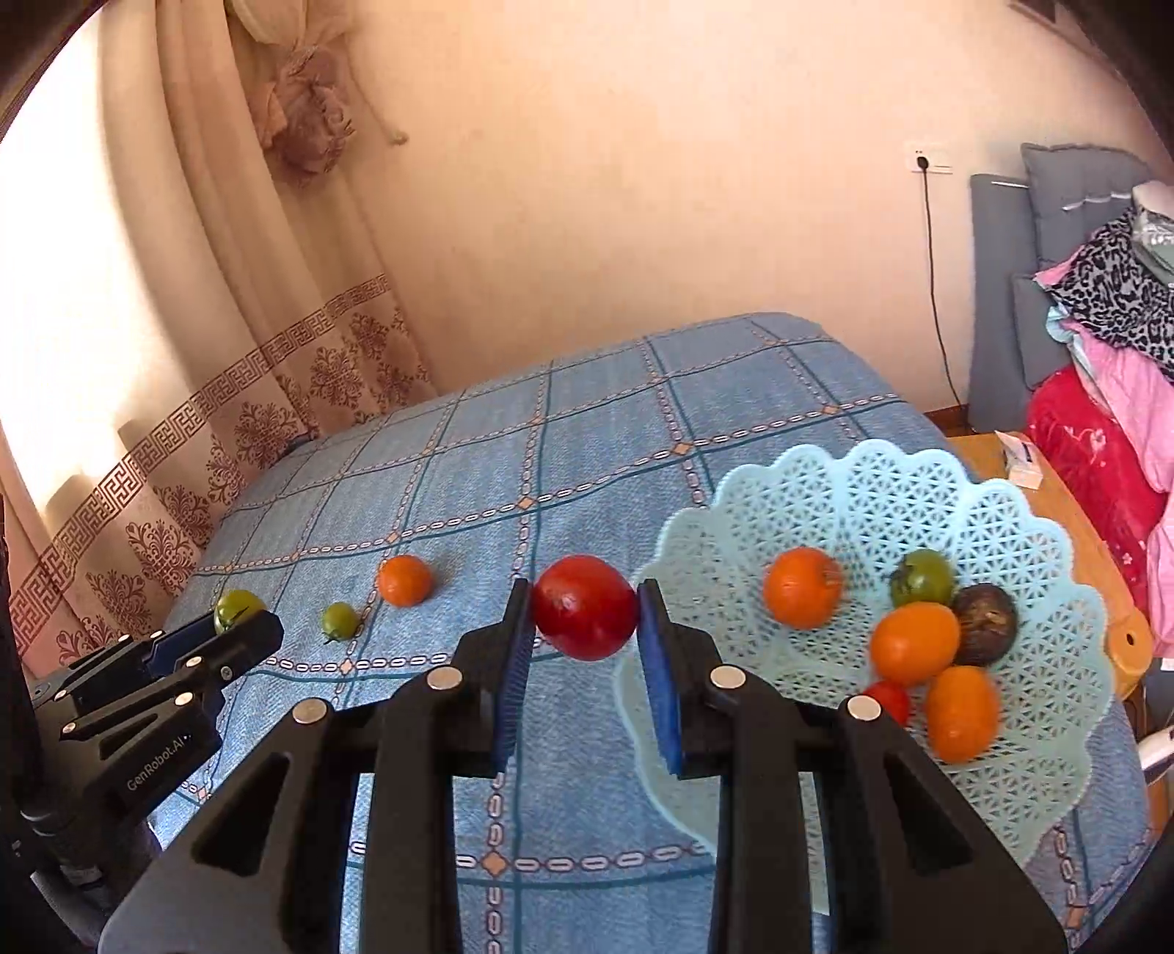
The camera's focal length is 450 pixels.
Prompt: Which horizontal direction does the light blue lattice basket at 874,505 take toward the red tomato at 585,607 in this image, right or left?
Response: left

Prompt: In the camera view, which way is the orange at 805,581 from the red tomato at 585,607: left or right?
Response: right

Prompt: Relative to the red tomato at 585,607, is the light blue lattice basket at 874,505 closer to or farther from the camera?
Response: farther

